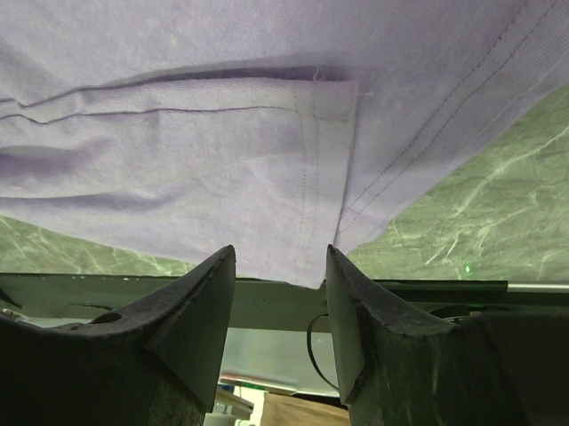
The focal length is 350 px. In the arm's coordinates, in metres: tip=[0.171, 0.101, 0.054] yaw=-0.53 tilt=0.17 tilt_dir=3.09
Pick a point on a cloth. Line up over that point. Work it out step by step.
Cloth: at (174, 129)
Where the gripper would land: (294, 178)
Offset right in the image ≈ -0.049 m
Offset up in the image ≈ 0.034 m
Image right, in the arm's axes = (cos(yaw), sin(yaw)) = (cos(-0.53), sin(-0.53)) = (0.863, -0.506)
Image up, in the arm's axes = (-sin(yaw), cos(yaw)) = (0.506, 0.863)
Move = offset right × image right + offset up × image up = -0.049 × (0.863, -0.506) + 0.034 × (0.506, 0.863) = (-0.025, 0.054) m
Goal = tip + move = (0.171, 0.101) + (-0.025, 0.054) = (0.146, 0.155) m
Distance to move = √((-0.025)² + 0.054²) = 0.060 m
Lined up before moving (within 0.02 m)? 0.060 ≥ 0.02, so no
